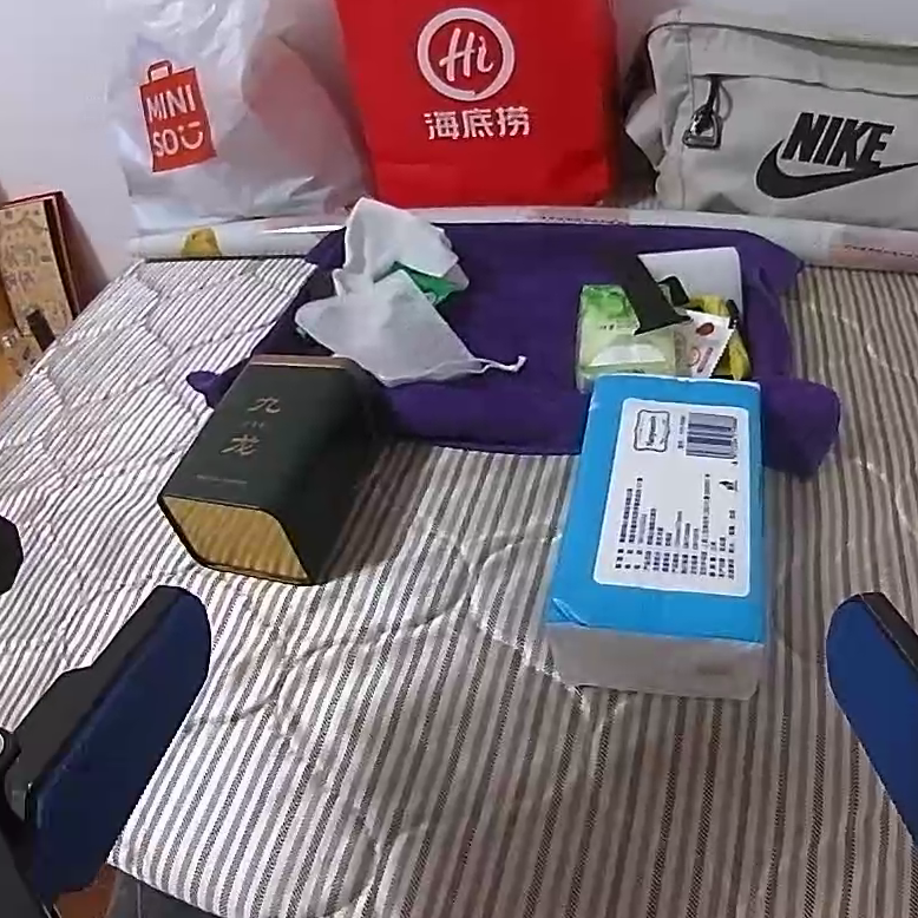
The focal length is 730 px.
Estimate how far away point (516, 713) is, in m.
0.302
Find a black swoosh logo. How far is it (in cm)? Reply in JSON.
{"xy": [784, 187], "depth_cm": 54.7}
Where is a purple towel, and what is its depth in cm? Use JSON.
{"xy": [528, 271], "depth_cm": 56.9}
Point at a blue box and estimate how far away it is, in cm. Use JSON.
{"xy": [659, 585], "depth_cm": 27.8}
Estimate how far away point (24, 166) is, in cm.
84.4
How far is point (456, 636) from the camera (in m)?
0.334
